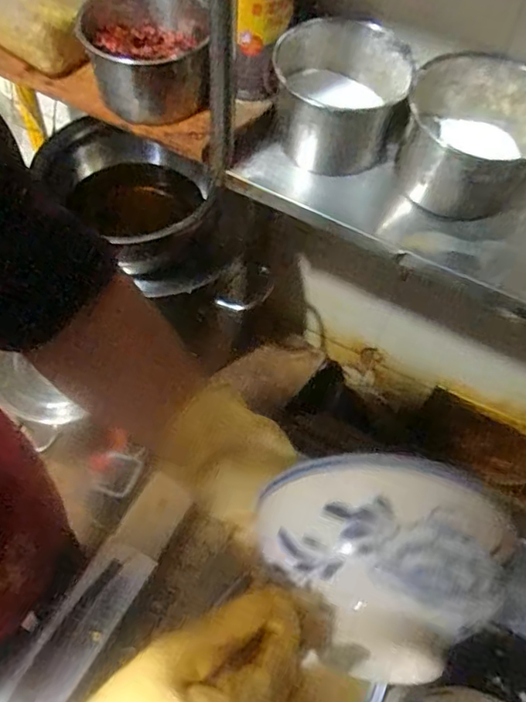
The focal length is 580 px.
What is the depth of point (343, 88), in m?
0.705
